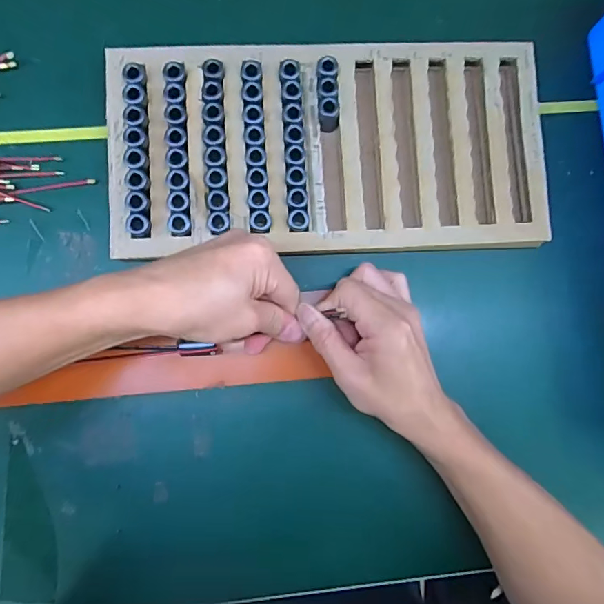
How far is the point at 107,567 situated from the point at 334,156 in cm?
38.8

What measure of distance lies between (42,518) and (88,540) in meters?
0.040

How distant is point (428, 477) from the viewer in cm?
35.5

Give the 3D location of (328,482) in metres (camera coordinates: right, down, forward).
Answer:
(0.023, 0.156, 0.380)

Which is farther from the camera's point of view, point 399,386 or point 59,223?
point 59,223

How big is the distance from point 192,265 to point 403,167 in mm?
210

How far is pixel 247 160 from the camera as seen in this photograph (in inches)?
13.82

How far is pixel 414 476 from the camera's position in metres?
0.360

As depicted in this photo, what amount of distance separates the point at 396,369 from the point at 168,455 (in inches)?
7.78

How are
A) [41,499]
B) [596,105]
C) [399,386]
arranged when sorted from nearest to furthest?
[399,386] < [41,499] < [596,105]

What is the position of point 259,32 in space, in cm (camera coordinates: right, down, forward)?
(-4.0, -25.1, 40.9)

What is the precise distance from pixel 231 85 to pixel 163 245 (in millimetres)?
141

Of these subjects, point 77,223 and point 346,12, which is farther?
point 346,12

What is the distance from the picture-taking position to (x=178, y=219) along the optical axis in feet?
1.120

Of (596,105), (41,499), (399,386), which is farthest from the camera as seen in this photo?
(596,105)

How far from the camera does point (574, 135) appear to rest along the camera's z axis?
397 mm

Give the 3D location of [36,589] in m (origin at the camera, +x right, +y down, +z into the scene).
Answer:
(-0.206, 0.224, 0.342)

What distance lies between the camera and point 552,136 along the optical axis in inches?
15.74

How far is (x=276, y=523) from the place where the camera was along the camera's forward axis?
38.6cm

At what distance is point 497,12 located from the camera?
39.8 centimetres

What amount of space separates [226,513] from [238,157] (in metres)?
0.298

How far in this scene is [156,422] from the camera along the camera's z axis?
1.175 ft
